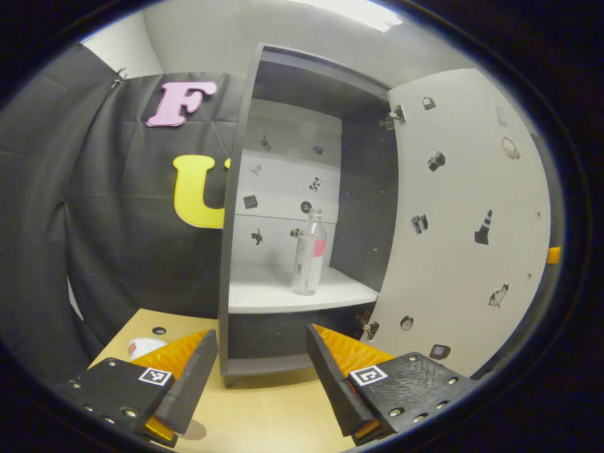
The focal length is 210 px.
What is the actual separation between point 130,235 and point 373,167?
913 millimetres

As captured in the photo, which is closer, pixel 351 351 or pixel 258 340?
pixel 351 351

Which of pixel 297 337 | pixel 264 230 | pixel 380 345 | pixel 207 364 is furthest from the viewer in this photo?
pixel 264 230

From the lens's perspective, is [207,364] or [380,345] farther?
[380,345]

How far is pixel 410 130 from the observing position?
0.39 m

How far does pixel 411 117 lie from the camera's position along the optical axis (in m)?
0.38

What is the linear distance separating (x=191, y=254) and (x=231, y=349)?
0.46m

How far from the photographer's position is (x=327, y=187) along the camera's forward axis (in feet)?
2.31

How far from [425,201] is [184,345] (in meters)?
0.46

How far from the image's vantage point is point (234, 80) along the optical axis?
28.50 inches

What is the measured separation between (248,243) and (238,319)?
28.5 centimetres

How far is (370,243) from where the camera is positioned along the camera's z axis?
0.54m

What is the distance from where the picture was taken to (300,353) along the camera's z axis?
1.415ft

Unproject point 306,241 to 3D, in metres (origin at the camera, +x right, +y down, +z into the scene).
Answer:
(0.011, 0.037, 0.425)

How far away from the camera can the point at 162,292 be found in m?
0.65

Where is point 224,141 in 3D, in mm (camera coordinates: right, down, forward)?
(-302, -405, 723)

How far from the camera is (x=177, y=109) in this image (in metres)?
0.63

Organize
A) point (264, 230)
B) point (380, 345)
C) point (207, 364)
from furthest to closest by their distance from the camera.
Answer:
1. point (264, 230)
2. point (380, 345)
3. point (207, 364)

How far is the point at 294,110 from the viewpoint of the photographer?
2.079 ft

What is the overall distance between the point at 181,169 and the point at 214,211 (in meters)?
0.24

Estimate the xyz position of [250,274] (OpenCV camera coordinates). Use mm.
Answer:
(-136, 149, 517)

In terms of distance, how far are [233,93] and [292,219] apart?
75.9cm

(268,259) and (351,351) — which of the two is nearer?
(351,351)
